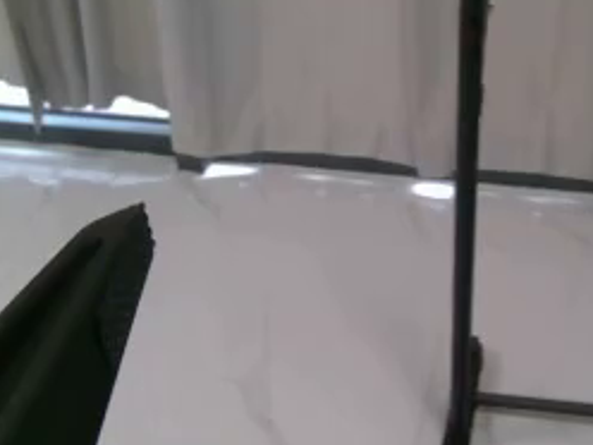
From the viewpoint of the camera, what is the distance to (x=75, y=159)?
1863 mm

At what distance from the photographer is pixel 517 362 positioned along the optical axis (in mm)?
1188

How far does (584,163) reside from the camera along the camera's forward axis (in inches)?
64.23

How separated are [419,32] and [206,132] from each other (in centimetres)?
52.3

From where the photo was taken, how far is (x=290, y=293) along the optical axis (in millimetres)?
1383

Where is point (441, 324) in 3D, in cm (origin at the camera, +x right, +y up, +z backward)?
(24.7, -17.2, -128.3)

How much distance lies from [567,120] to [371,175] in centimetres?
44.3

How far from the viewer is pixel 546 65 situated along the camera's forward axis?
1.583 m

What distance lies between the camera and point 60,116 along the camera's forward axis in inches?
75.92

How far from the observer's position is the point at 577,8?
4.966 feet

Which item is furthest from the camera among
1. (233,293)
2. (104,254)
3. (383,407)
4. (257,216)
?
(257,216)

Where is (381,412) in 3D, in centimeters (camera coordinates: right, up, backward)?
(12.7, -27.7, -111.2)

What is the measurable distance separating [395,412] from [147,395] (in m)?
0.370

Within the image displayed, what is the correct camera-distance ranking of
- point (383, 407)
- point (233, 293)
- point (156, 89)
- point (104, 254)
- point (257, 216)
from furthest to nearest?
point (156, 89) > point (257, 216) > point (233, 293) > point (383, 407) > point (104, 254)

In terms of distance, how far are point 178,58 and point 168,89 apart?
7.4 centimetres

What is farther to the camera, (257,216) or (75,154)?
(75,154)

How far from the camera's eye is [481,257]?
1428 mm

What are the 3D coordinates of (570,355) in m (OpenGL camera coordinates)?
(0.440, -0.212, -1.191)

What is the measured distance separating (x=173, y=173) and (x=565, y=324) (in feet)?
3.050

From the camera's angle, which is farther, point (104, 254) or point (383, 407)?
point (383, 407)

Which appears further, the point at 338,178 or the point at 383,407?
the point at 338,178

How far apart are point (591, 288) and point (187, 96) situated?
942 millimetres

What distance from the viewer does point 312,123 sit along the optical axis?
1.774 meters
